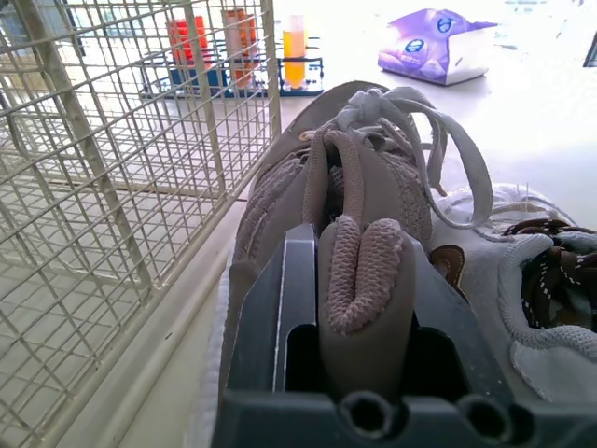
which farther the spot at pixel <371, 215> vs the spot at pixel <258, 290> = the spot at pixel <371, 215>
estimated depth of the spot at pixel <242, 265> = 123 millimetres
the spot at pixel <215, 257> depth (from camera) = 223 millimetres
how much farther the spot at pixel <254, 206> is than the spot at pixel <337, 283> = 68 millimetres
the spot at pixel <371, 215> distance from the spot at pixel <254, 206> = 52 millimetres
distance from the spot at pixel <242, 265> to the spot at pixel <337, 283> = 64 millimetres
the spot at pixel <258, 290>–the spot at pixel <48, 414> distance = 138 millimetres
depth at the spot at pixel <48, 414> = 145 millimetres
